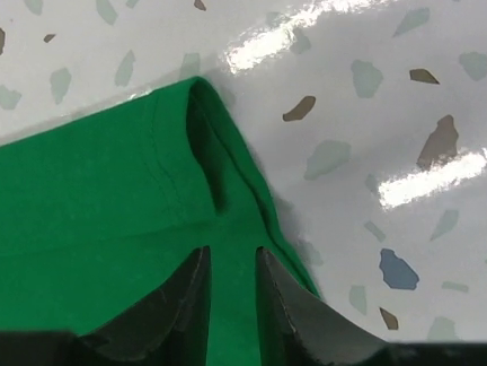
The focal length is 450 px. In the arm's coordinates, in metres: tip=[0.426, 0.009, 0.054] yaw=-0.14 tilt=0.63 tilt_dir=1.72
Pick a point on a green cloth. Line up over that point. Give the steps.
Green cloth: at (50, 229)
Going straight down, the gripper lands at: (252, 222)
Gap right in the picture ≈ -0.096 m
Gap up in the picture ≈ -0.009 m
Picture right, in the arm's axes = (cos(yaw), sin(yaw)) = (cos(-0.14), sin(-0.14)) = (0.990, -0.140)
Picture up, in the arm's axes = (-sin(yaw), cos(yaw)) = (0.140, 0.990)
Move = gap right × picture right + gap up × picture up = -0.096 × (0.990, -0.140) + (-0.009) × (0.140, 0.990) = (-0.096, 0.005) m
New position = tip + move = (0.426, 0.009) + (-0.096, 0.005) = (0.330, 0.014) m
Distance to move = √((-0.096)² + 0.005²) = 0.096 m
Lined up before moving (within 0.02 m)? 0.096 ≥ 0.02, so no
